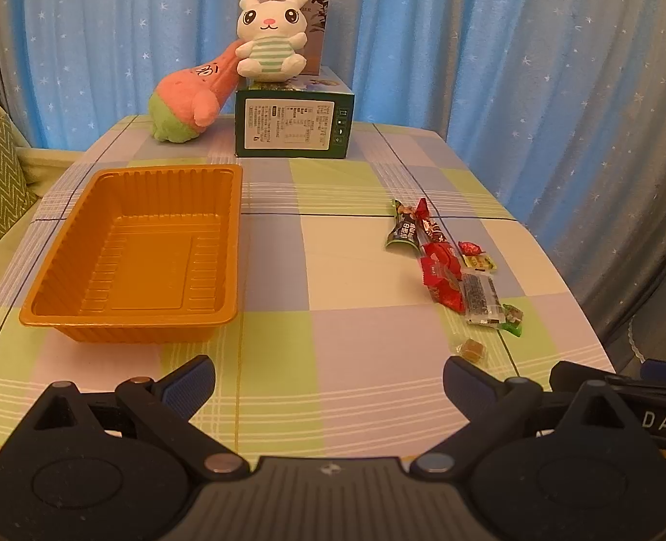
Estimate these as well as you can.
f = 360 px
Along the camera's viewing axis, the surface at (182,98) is 57 centimeters out.
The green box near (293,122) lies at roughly 59 centimeters from the camera.
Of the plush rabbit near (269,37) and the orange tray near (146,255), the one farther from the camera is the plush rabbit.
